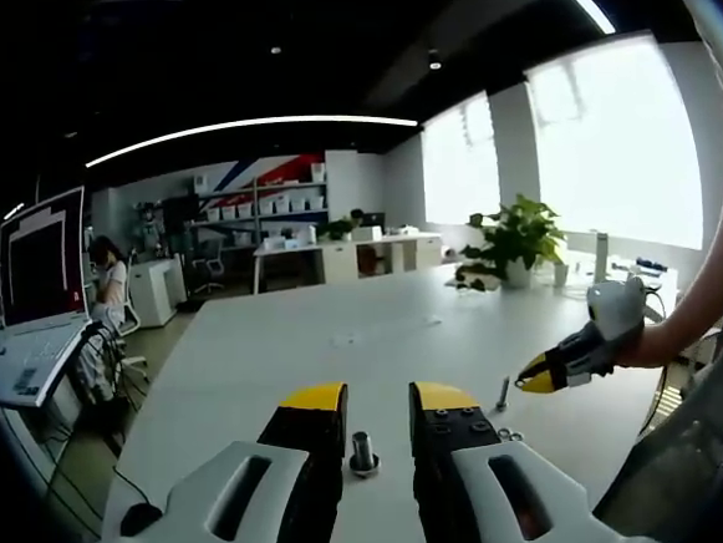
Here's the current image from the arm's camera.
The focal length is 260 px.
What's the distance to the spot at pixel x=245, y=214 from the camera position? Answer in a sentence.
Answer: Measured from the camera, the spot at pixel x=245, y=214 is 4.63 m away.
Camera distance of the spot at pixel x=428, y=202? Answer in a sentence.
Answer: Along the camera's viewing axis, the spot at pixel x=428, y=202 is 4.21 m out.
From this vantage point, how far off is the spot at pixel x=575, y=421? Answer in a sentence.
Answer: The estimated depth of the spot at pixel x=575, y=421 from the camera is 0.23 m.
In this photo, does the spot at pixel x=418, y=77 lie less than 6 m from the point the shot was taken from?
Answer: yes
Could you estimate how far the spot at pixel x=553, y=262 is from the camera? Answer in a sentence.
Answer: The camera sees the spot at pixel x=553, y=262 at a depth of 0.85 m.
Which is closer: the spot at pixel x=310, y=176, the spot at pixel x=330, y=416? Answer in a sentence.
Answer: Of the spot at pixel x=310, y=176 and the spot at pixel x=330, y=416, the one in front from the camera's view is the spot at pixel x=330, y=416.
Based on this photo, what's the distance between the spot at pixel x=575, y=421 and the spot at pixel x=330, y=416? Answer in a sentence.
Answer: Taking depth into account, the spot at pixel x=575, y=421 and the spot at pixel x=330, y=416 are 0.38 m apart.
